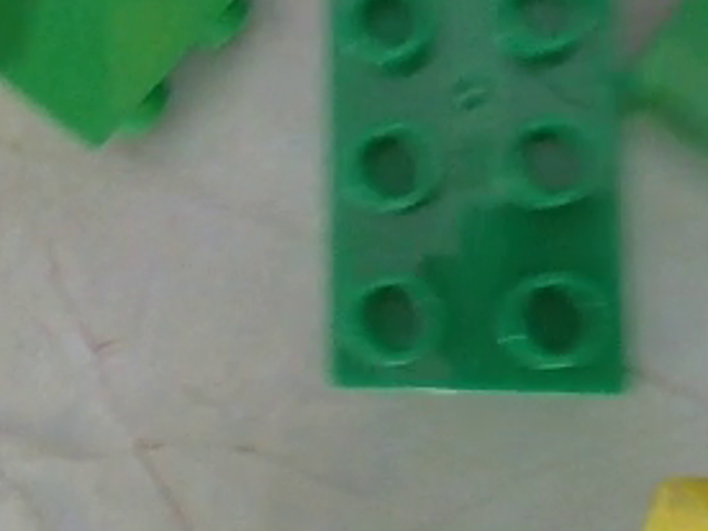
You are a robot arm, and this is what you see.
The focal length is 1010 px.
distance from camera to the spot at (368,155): 110 mm.
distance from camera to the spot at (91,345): 136 mm.
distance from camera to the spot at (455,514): 128 mm.
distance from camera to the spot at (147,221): 135 mm.
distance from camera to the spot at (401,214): 109 mm.
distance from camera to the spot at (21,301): 138 mm.
